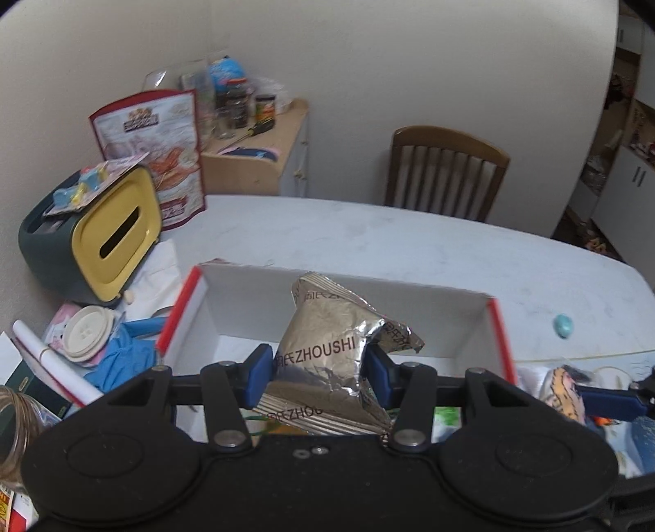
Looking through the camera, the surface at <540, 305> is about 39 centimetres away.
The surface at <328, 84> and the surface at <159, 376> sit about 108 centimetres from each other.
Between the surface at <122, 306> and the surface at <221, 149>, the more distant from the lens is the surface at <221, 149>.
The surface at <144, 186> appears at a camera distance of 37 centimetres.
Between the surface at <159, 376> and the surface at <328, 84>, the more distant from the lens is the surface at <328, 84>.
